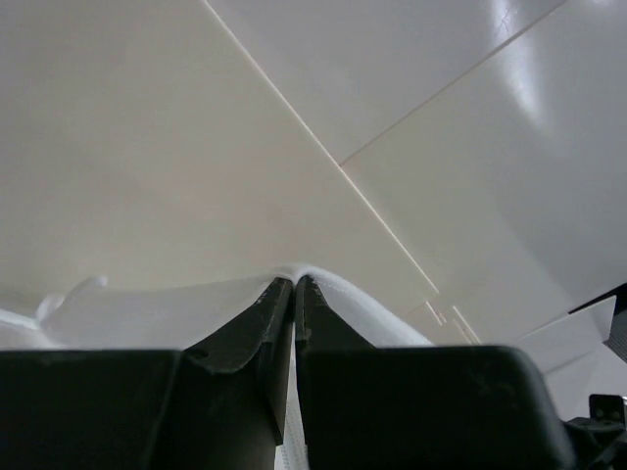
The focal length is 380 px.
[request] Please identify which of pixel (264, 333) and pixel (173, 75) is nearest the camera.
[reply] Pixel (264, 333) sits closer.
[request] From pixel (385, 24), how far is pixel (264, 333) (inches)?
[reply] About 20.5 inches.
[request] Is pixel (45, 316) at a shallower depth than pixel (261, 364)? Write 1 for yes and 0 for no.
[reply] 0
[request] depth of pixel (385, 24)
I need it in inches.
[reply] Its depth is about 19.5 inches.
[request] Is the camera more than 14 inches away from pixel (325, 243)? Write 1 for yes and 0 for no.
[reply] 1
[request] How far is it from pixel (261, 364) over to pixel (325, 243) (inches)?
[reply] That's roughly 26.3 inches.
